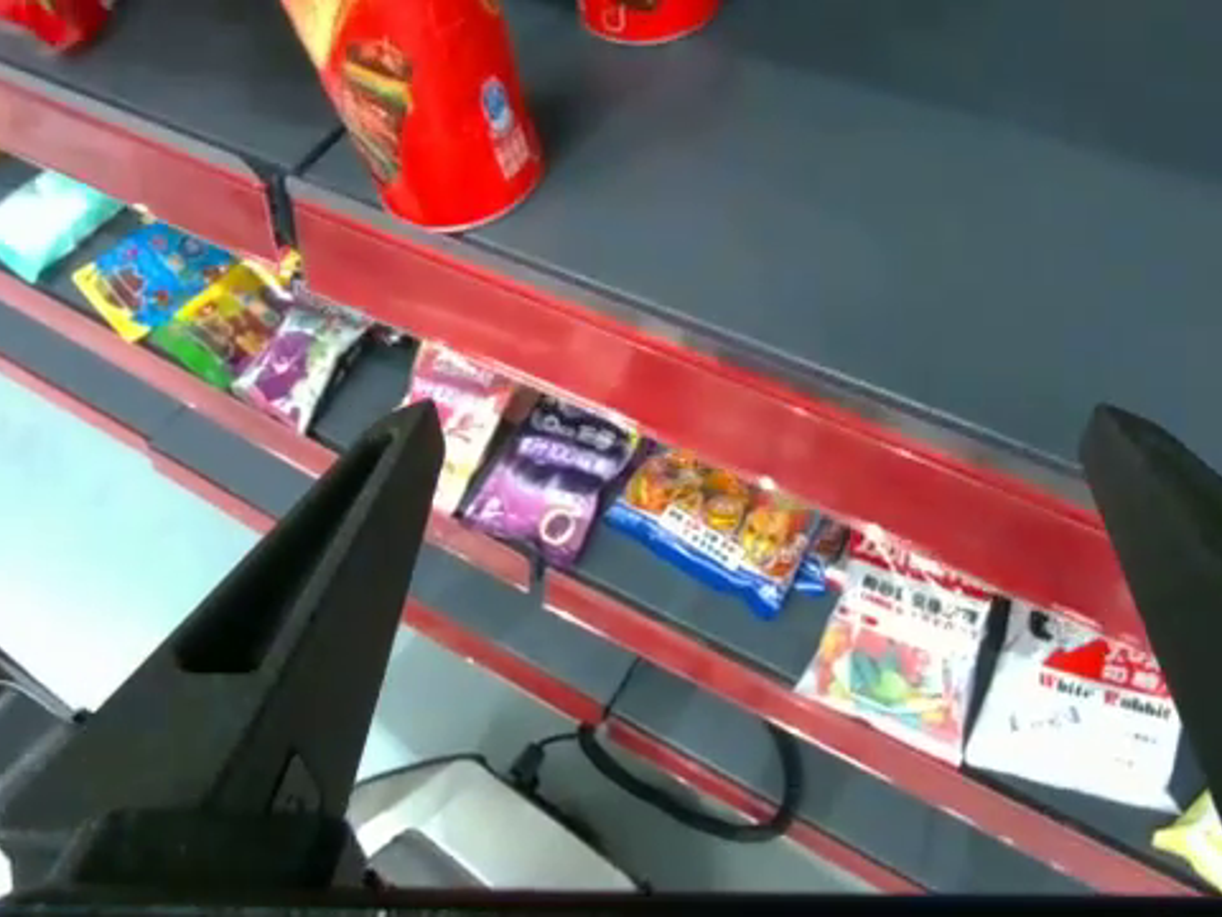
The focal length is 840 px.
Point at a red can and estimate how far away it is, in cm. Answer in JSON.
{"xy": [411, 59], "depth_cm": 25.1}
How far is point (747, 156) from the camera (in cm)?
32.5
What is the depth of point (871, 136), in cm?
32.6
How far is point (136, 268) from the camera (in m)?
0.88
